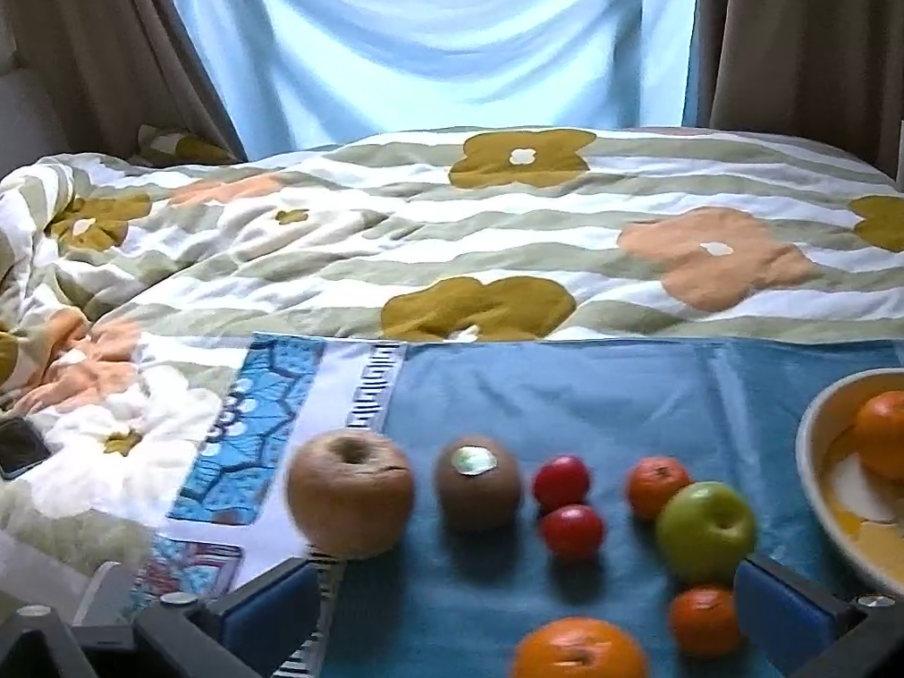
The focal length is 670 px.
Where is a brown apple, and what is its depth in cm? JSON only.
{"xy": [352, 493], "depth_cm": 32.3}
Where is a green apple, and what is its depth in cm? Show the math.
Pixel: (705, 529)
Endpoints: (702, 481), (707, 585)
Apparent size = sqrt((707 - 702)^2 + (585 - 481)^2) = 104 px
Actual size ≈ 5.1 cm
Distance = focal length * actual size / apparent size = 670 * 5.1 / 104 = 32.9 cm
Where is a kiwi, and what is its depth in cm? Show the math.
Pixel: (477, 482)
Endpoints: (472, 435), (484, 531)
Apparent size = sqrt((484 - 472)^2 + (531 - 435)^2) = 97 px
Actual size ≈ 5.5 cm
Distance = focal length * actual size / apparent size = 670 * 5.5 / 97 = 38.0 cm
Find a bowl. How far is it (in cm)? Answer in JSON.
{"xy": [815, 459], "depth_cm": 36.9}
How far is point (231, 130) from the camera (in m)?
1.526
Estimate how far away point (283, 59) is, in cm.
144.3
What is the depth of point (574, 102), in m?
1.555
